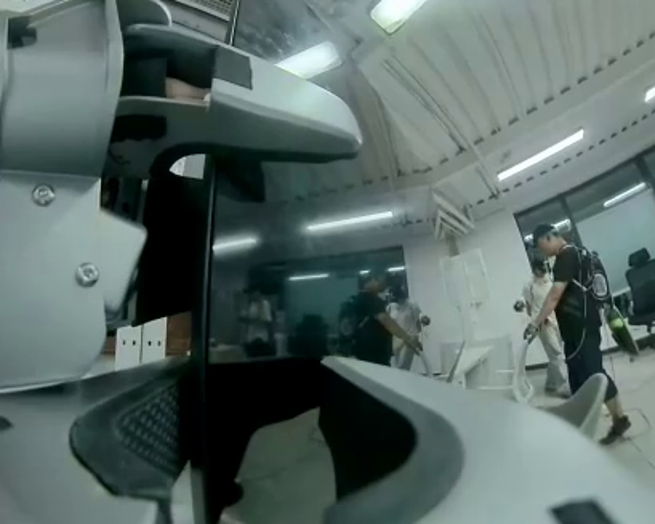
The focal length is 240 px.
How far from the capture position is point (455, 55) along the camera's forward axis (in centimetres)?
154.5

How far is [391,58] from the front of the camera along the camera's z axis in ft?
5.065

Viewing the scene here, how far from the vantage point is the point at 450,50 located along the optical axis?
4.921 feet

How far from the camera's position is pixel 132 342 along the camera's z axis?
373mm

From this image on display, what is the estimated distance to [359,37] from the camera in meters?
1.338

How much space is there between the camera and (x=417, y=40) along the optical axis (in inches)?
55.42
